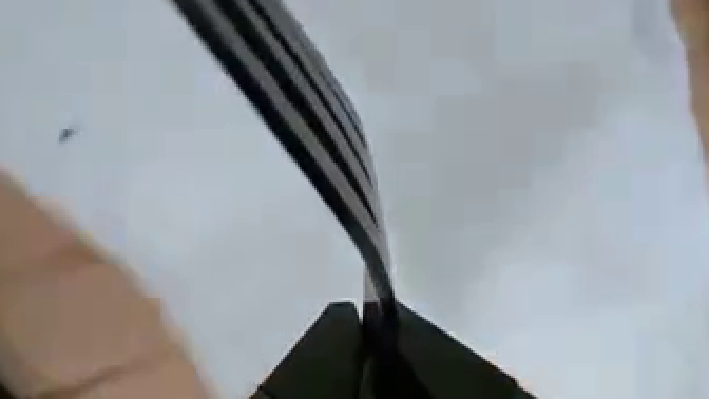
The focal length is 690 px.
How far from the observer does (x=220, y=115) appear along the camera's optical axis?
15.8 centimetres

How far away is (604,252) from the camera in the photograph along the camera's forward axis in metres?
0.192

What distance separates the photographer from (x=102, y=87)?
152 millimetres

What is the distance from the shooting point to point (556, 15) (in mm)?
149

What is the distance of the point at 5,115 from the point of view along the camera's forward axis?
154mm

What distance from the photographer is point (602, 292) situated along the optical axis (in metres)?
0.200

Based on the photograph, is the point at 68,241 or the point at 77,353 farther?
the point at 77,353

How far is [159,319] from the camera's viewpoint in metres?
0.196

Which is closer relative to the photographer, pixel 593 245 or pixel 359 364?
pixel 359 364

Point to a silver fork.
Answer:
(233, 15)

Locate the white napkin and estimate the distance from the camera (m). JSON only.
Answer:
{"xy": [467, 58], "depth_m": 0.154}

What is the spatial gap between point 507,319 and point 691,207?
5.7 centimetres

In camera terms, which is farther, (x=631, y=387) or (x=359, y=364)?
(x=631, y=387)

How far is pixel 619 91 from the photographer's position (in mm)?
161

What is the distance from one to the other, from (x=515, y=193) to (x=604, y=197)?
0.077ft

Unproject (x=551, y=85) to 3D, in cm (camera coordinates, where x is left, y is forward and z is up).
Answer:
(-4.4, 15.9, 2.6)

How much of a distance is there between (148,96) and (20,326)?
90mm

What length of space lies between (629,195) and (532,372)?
7.0 centimetres

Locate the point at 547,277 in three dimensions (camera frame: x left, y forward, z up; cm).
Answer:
(-5.3, 19.5, -2.2)
